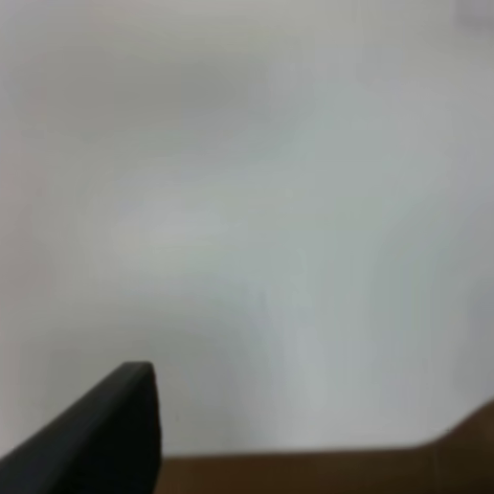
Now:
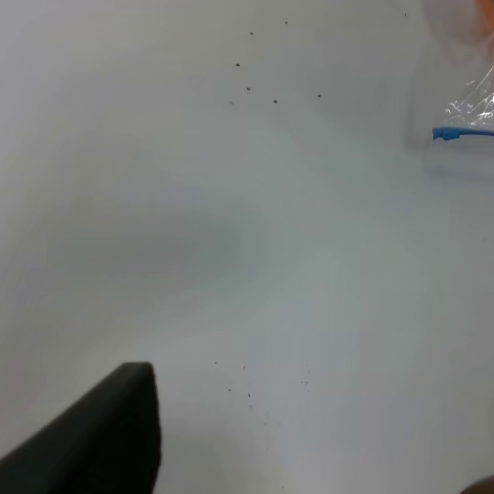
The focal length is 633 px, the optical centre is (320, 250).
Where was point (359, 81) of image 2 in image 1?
out of view
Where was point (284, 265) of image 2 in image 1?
[305, 149]
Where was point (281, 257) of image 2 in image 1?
[302, 140]
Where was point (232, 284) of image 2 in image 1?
[248, 169]
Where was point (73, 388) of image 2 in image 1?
[77, 278]
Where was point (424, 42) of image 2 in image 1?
out of view
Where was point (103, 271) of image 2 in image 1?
[103, 148]
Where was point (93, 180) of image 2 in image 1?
[89, 39]
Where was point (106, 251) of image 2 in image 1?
[106, 125]
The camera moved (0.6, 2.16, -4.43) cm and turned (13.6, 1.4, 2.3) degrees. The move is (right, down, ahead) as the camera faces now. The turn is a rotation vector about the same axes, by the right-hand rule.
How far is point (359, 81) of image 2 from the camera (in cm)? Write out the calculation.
Same point in image 1: out of view, so can't triangulate
Estimated depth ≈ 50.8 cm
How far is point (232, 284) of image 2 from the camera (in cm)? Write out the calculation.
Same point in image 1: (248, 169)
Lens distortion: small
With the camera's turn undone = (248, 169) rotated by (-13.6, -1.4, -2.3) degrees = (232, 323)
Disparity in y = 323 − 284 = 39 px
Pixels from centre = 323 − 250 = 73 px
Depth = (focal length × move down − pixels from centre × move ahead) ÷ disparity = (633 × 2.16 − 73 × (-4.43)) ÷ 39 = (1367.28 − (-323.39)) ÷ 39 = 1690.67 ÷ 39 = 43.4 cm
